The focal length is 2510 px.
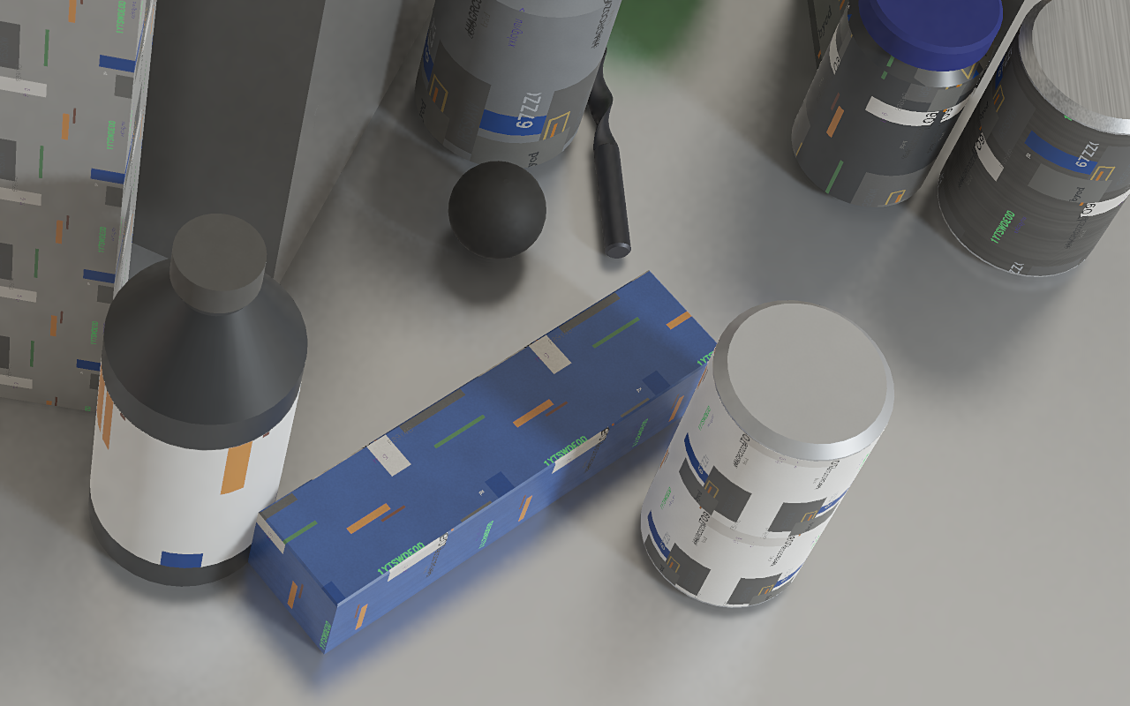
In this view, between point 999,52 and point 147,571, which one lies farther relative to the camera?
point 999,52

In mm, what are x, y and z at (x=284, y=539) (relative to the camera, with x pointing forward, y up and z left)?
(896, -67, 100)

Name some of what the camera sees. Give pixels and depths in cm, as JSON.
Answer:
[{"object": "bottle", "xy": [194, 406], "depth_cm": 82.3}, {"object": "box", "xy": [479, 461], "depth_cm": 93.0}]

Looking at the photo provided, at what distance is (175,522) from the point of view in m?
0.882

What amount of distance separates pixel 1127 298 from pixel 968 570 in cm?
16.5

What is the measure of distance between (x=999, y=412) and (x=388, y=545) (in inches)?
11.12

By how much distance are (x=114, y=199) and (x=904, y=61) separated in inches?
13.21

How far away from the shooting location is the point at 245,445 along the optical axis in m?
0.846

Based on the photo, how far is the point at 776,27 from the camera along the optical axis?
1129 millimetres

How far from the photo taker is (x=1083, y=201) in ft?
3.383

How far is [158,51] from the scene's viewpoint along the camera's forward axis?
89.8cm

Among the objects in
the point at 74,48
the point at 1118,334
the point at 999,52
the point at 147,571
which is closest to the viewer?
the point at 74,48

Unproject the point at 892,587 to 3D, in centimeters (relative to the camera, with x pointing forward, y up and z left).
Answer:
(98.4, -9.2, -12.8)

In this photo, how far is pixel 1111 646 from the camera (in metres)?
0.990

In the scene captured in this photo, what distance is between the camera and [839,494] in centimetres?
90.3

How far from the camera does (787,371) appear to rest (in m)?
0.879

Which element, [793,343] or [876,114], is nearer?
[793,343]

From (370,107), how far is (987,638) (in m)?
0.330
